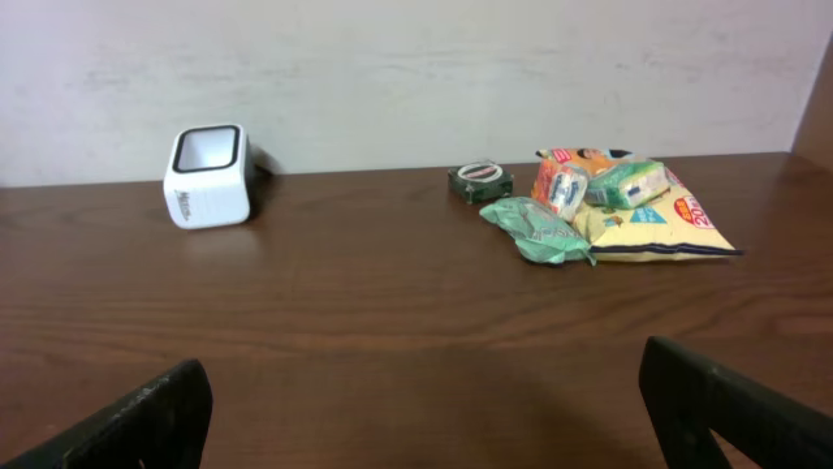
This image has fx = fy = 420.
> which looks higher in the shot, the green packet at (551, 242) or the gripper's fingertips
The green packet at (551, 242).
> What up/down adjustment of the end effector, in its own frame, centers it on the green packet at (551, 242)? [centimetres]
Down by 9.9 cm.
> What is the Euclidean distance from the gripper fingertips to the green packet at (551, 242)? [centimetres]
32.3 cm.
